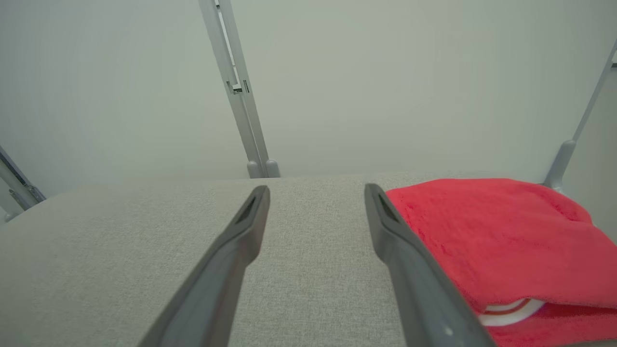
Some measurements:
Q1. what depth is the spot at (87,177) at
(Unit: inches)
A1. 36.7 in

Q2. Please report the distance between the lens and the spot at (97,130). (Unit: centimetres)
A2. 81.5 cm

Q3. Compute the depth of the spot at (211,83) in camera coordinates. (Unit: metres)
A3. 0.702 m

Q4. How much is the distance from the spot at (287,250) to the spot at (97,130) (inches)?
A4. 36.0 in

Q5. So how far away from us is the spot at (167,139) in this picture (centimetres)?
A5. 81.2 cm

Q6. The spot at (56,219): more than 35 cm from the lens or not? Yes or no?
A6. yes

